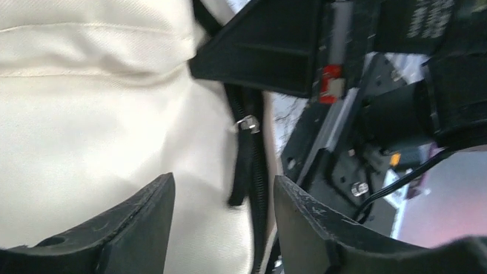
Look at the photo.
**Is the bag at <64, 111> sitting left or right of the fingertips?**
Left

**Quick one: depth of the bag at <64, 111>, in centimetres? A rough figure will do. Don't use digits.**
Seventeen centimetres

